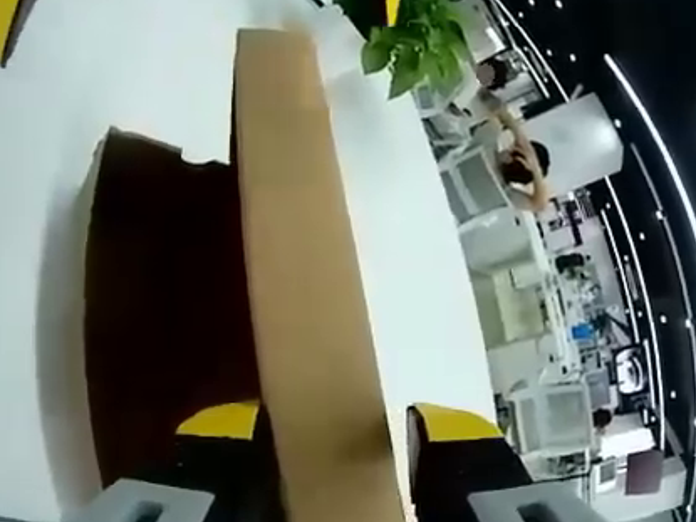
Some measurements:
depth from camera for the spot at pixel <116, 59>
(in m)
0.285
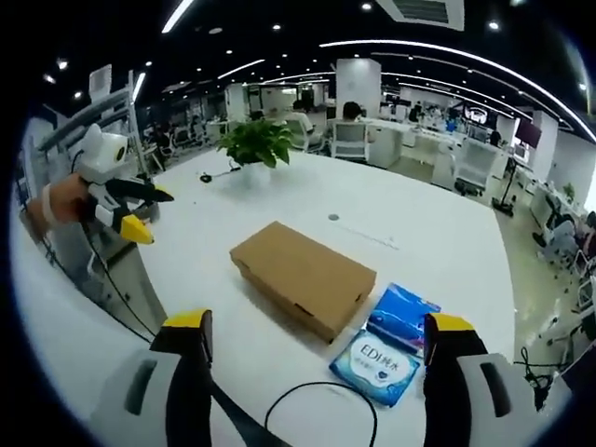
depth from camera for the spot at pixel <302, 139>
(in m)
2.681
